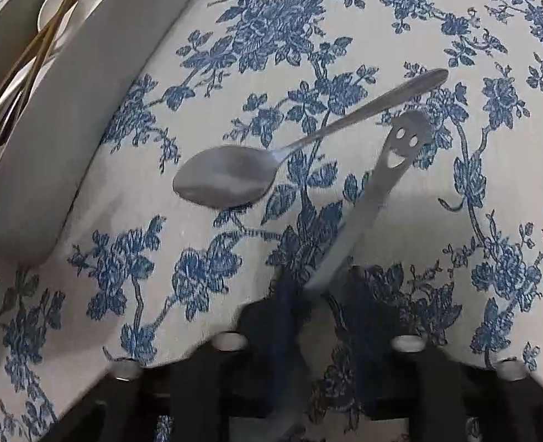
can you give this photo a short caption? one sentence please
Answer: a metal spoon and a utensil with a smiley-face handle lie on a blue floral tablecloth.
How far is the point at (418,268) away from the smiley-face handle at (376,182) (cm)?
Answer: 4.0 cm
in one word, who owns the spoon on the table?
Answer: unknown
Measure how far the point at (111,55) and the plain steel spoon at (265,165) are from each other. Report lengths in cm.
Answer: 9.8 cm
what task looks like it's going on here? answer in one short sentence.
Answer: it looks like a gripper is picking up utensils from the table, maybe to put them in the container.
